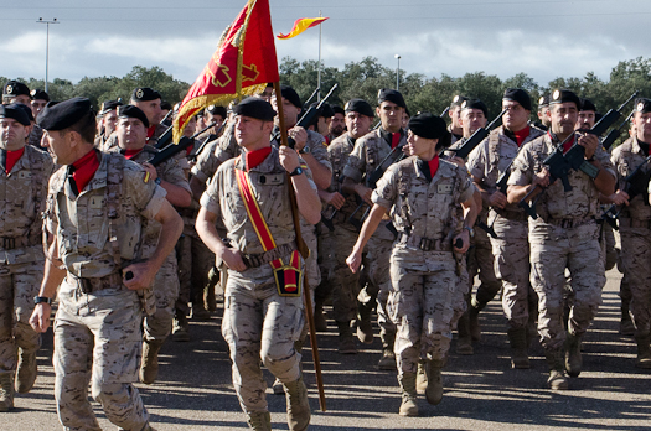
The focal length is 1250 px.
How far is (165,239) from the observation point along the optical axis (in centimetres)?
639

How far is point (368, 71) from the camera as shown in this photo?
77.3 metres

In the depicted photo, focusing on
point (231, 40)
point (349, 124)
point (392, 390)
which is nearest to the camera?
point (231, 40)

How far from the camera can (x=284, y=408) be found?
9.02 meters

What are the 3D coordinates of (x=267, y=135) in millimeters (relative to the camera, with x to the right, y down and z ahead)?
(-351, -483, 7557)

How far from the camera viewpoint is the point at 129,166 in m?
6.44

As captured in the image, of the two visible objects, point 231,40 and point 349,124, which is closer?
point 231,40

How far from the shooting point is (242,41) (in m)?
8.10

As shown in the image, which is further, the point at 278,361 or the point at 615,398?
the point at 615,398

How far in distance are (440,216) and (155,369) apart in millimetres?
2826

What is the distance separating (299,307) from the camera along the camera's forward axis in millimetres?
7430

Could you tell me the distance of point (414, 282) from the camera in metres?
8.96

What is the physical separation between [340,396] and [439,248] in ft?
4.78

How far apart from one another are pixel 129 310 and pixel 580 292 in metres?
4.51

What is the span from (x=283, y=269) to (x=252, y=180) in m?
0.62

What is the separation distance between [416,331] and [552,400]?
123cm

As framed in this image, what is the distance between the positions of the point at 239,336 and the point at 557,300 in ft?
10.9

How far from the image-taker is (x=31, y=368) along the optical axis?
9.08 m

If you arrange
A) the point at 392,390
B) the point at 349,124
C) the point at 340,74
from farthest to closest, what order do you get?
the point at 340,74
the point at 349,124
the point at 392,390

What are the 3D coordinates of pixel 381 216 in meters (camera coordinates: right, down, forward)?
(0.39, 0.00, 8.78)

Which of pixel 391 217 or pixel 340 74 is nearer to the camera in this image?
pixel 391 217

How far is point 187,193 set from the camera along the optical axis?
9873mm

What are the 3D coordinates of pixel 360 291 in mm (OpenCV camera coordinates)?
(334, 731, 11968)
